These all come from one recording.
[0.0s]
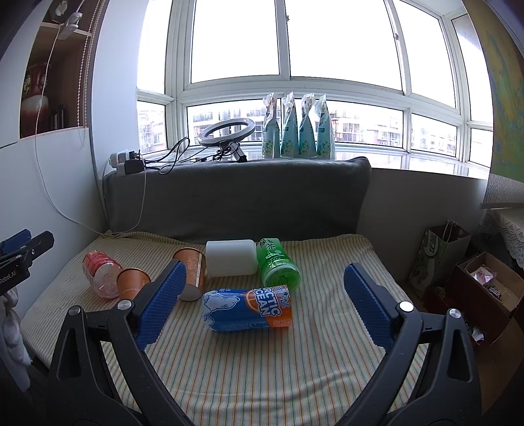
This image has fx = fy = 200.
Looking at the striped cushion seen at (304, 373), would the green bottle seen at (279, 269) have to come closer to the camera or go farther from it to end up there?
closer
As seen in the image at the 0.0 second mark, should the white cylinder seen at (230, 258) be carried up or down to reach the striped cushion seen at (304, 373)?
down
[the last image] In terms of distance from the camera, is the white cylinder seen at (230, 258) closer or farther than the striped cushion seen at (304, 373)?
farther
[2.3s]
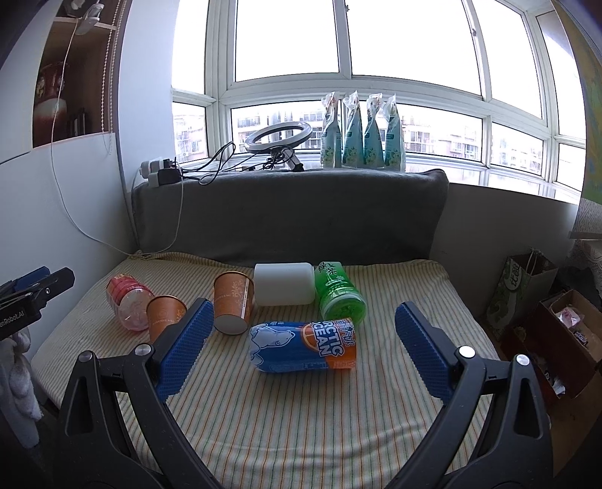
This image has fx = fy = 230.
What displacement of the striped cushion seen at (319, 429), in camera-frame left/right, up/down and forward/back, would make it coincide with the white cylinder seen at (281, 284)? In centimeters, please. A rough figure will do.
left: 5 cm / up: 13 cm / forward: 17 cm
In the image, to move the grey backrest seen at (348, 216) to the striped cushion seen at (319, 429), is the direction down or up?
down
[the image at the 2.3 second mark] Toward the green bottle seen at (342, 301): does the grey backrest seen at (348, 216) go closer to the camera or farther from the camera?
closer
